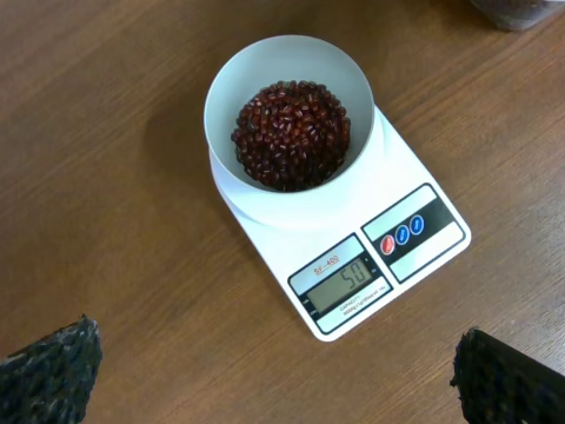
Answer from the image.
> Give me the in-plane correction for aiming the gripper at the white bowl near (287, 58).
right 3 mm, up 50 mm
> What is the lateral distance, with direction, from the gripper tips to the white scale near (347, 258)?
right 52 mm
> Find the distance between the white scale near (347, 258) and the camera.
about 310 mm
